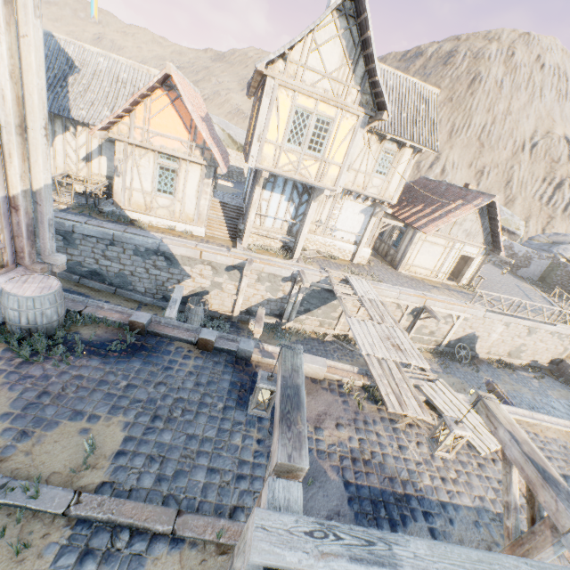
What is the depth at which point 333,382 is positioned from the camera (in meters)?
7.62

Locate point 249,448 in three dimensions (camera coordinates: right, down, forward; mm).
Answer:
(-661, 3071, 5355)

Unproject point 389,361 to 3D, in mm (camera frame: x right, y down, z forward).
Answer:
(3250, 2365, 8852)

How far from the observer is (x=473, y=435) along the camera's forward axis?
7215 mm

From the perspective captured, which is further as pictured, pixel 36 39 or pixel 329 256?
pixel 329 256

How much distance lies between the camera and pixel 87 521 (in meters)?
3.82

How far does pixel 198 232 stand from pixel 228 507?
11830mm

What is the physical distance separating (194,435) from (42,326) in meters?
3.97

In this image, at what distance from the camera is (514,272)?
3250cm

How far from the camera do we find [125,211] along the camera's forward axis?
13.1 metres

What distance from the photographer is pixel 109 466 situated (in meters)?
4.45

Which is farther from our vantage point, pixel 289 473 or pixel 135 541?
pixel 135 541

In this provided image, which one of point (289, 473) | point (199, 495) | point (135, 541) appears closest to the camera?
point (289, 473)

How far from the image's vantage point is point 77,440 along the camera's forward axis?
4.63m

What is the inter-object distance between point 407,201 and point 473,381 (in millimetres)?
12616

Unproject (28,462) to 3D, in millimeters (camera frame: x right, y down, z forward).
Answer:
(-3762, 2611, 4188)

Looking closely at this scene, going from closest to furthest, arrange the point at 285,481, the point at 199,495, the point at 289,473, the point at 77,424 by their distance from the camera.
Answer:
the point at 285,481, the point at 289,473, the point at 199,495, the point at 77,424

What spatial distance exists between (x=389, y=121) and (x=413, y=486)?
14997 millimetres

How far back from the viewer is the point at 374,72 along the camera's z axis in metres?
9.88

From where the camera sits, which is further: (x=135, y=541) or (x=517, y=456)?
(x=135, y=541)

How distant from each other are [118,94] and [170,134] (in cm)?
474

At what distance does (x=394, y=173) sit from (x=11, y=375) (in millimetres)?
16720

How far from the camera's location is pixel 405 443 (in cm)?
652
